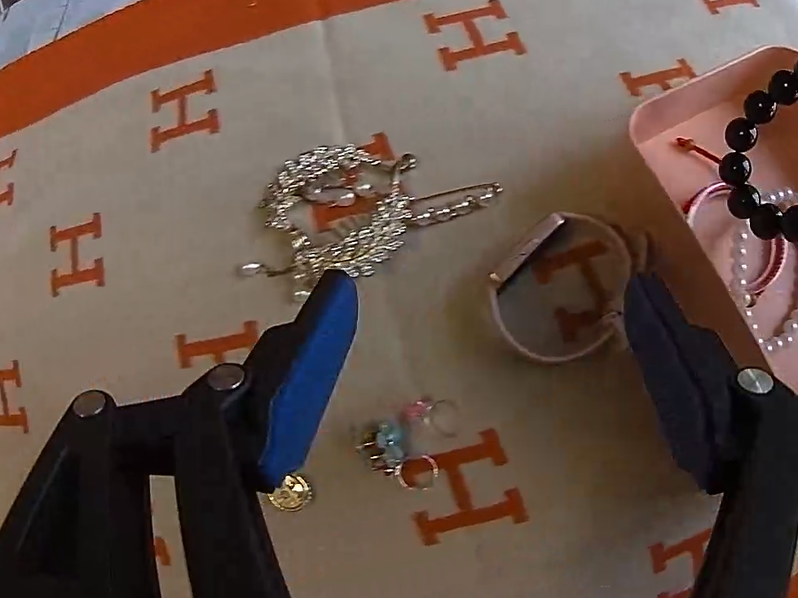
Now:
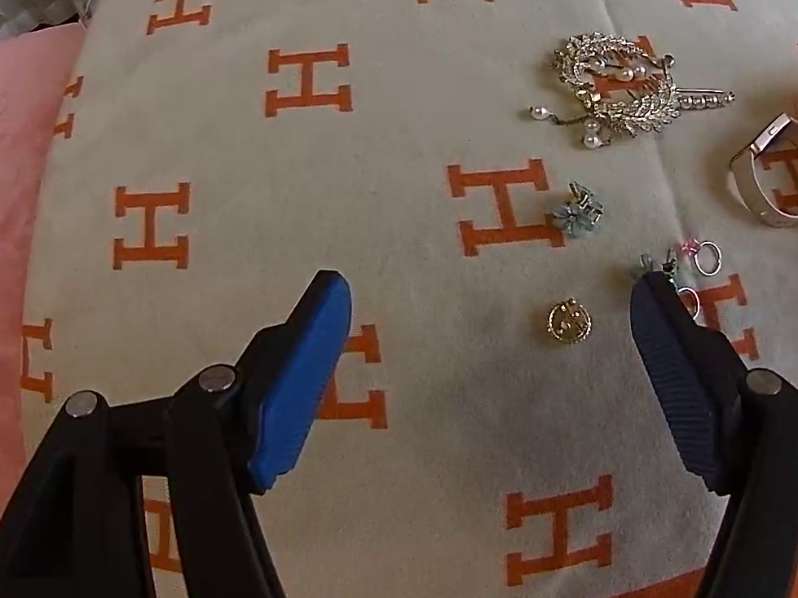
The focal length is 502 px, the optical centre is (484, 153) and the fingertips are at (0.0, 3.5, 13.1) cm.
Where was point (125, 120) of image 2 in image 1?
out of view
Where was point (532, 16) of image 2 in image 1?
[254, 141]
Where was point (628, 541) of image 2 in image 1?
out of view
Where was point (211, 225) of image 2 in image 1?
[35, 397]
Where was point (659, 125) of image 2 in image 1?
[379, 259]
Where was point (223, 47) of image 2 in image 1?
[23, 227]
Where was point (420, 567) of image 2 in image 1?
out of view
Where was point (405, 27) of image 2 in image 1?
[142, 183]
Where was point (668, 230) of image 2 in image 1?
[397, 389]
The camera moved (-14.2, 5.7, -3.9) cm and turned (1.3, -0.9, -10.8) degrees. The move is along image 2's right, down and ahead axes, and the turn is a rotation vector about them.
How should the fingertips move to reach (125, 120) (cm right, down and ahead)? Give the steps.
Match in image 1: out of view, so can't triangulate
Depth ≈ 22.7 cm
Right of the camera ≈ -20.0 cm
Down from the camera ≈ -1.9 cm
From the fingertips = (right, down, depth) - fingertips = (-20.0, -1.9, 22.7) - (0.0, 3.5, 13.1) = (-20.0, -5.4, 9.6) cm
Between the fingers? no
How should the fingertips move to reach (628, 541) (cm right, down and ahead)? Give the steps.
Match in image 1: out of view, so can't triangulate
Depth ≈ 16.1 cm
Right of the camera ≈ 6.2 cm
Down from the camera ≈ 16.6 cm
From the fingertips = (right, down, depth) - fingertips = (6.2, 16.6, 16.1) - (0.0, 3.5, 13.1) = (6.2, 13.1, 3.0) cm
Between the fingers? no
